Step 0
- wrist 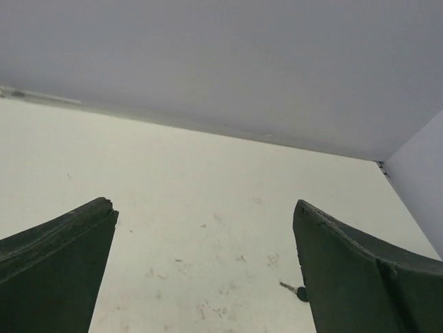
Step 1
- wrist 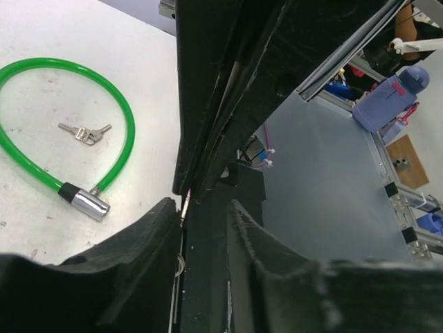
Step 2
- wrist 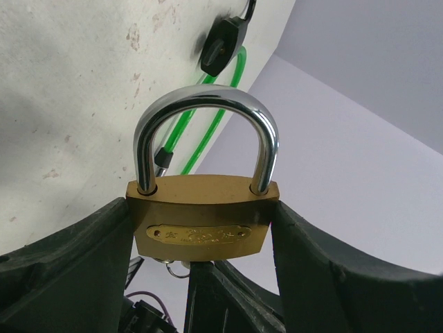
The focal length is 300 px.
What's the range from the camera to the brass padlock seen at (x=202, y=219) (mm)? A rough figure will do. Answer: Seen from the camera, the brass padlock seen at (x=202, y=219) lies at a depth of 133 mm.
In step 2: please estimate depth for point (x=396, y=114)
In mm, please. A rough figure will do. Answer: Measured from the camera, point (x=396, y=114) is 882 mm away.
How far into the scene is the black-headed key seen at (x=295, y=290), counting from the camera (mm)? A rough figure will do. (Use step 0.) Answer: In camera coordinates, the black-headed key seen at (x=295, y=290) has a depth of 565 mm.
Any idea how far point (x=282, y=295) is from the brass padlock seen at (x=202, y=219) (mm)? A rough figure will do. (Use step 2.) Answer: The real-world distance between point (x=282, y=295) and the brass padlock seen at (x=202, y=219) is approximately 45 mm.
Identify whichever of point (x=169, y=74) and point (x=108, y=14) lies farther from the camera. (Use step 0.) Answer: Of point (x=169, y=74) and point (x=108, y=14), the one with the larger depth is point (x=169, y=74).
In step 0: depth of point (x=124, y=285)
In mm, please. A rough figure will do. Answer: The distance from the camera to point (x=124, y=285) is 456 mm.
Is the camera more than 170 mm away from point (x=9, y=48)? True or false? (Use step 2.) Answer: False
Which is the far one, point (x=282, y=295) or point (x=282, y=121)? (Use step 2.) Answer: Between point (x=282, y=295) and point (x=282, y=121), the more distant from the lens is point (x=282, y=121).
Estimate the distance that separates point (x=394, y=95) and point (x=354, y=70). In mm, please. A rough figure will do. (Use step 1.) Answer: Measured in 3D, the distance from point (x=394, y=95) to point (x=354, y=70) is 548 mm.
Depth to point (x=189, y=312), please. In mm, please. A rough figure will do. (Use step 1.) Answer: Seen from the camera, point (x=189, y=312) lies at a depth of 348 mm.
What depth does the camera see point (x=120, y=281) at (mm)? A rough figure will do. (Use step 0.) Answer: The image puts point (x=120, y=281) at a depth of 457 mm.
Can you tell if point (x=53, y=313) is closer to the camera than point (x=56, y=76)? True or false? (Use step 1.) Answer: True
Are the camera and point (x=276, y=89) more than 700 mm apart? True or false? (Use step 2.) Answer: True
